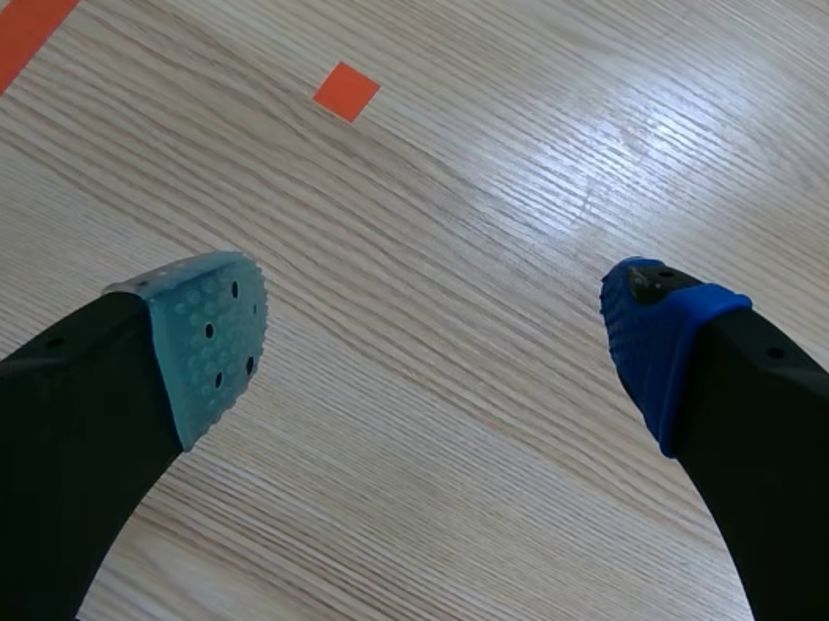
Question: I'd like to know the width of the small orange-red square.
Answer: 2.0 cm

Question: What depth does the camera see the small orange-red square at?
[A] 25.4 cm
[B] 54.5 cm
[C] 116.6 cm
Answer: A

